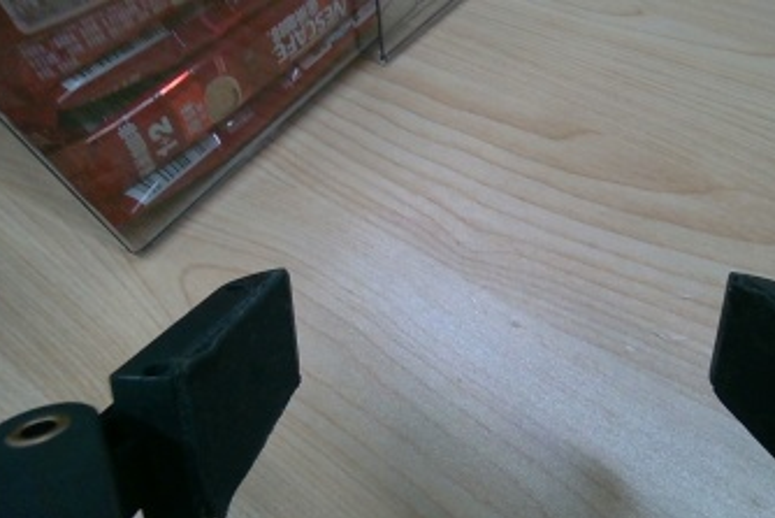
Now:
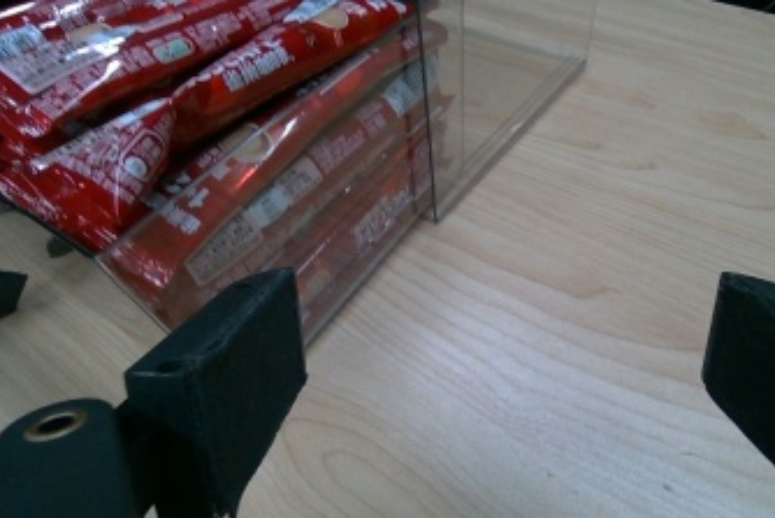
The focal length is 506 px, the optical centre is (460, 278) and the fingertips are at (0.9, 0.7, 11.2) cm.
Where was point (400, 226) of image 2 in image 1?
[337, 59]
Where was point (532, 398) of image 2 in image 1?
[495, 240]
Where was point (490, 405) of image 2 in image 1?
[443, 247]
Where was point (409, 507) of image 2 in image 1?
[337, 358]
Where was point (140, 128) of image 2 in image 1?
out of view
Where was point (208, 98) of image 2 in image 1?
out of view
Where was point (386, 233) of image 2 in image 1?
[318, 61]
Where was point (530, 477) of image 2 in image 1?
[490, 325]
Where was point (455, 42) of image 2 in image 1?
out of view
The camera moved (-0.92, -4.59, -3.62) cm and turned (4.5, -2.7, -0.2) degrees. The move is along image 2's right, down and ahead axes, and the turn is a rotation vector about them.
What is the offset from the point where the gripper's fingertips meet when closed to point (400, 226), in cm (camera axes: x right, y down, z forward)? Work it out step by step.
In image 1: (337, 59)
Lens distortion: small
Without the rotation = (337, 59) rotated by (-4.5, 2.7, 0.2) degrees = (366, 106)
Parallax in y = 106 - 226 = -120 px
Pixels from centre = 106 - 278 = -172 px
Depth = (focal length * move down - pixels from centre * move ahead) / parallax = (506 * (-4.59) - (-172) * (-3.62)) / (-120) = (-2322.54 - 622.64) / (-120) = -2945.18 / (-120) = 24.5 cm
Right of the camera = (x - centre x) * depth / focal length = (400 - 460) * 24.5 / 506 = -2.9 cm
Down from the camera = (y - centre y) * depth / focal length = (226 - 278) * 24.5 / 506 = -2.5 cm
Offset = (right, down, depth) - fingertips = (-2.9, -2.5, 24.5) - (0.9, 0.7, 11.2) = (-3.8, -3.2, 13.3) cm
If I closed now, would that point be between the fingertips? no
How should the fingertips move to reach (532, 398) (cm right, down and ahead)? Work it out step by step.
In image 1: (495, 240)
Lens distortion: small
Without the rotation = (495, 240) rotated by (-4.5, 2.7, 0.2) degrees = (519, 280)
Parallax in y = 280 - 398 = -118 px
Pixels from centre = 280 - 278 = 2 px
Depth = (focal length * move down - pixels from centre * move ahead) / parallax = (506 * (-4.59) - 2 * (-3.62)) / (-118) = (-2322.54 - (-7.24)) / (-118) = -2315.3 / (-118) = 19.6 cm
Right of the camera = (x - centre x) * depth / focal length = (532 - 460) * 19.6 / 506 = 2.8 cm
Down from the camera = (y - centre y) * depth / focal length = (398 - 278) * 19.6 / 506 = 4.6 cm
Offset = (right, down, depth) - fingertips = (2.8, 4.6, 19.6) - (0.9, 0.7, 11.2) = (1.9, 3.9, 8.4) cm
If I closed now, would that point be between the fingertips? no
